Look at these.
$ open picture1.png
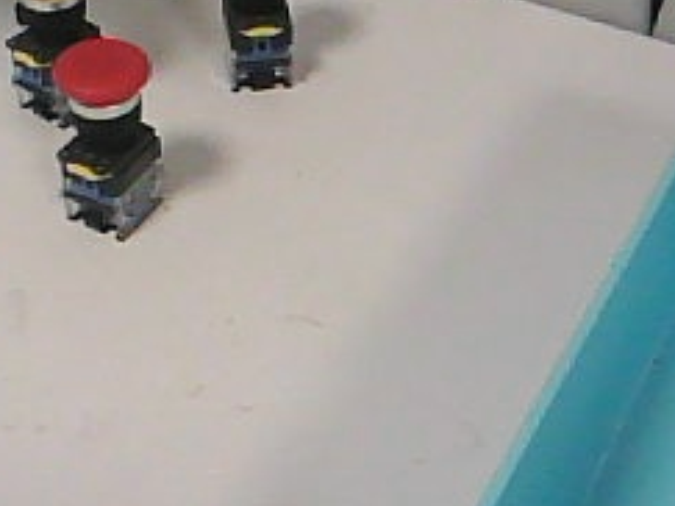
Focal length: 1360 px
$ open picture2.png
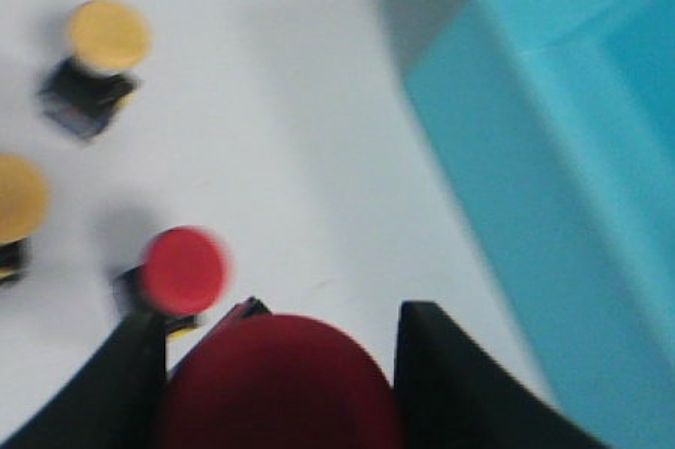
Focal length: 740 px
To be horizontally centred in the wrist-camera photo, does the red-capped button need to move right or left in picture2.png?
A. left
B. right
B
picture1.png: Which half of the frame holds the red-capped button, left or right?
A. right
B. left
B
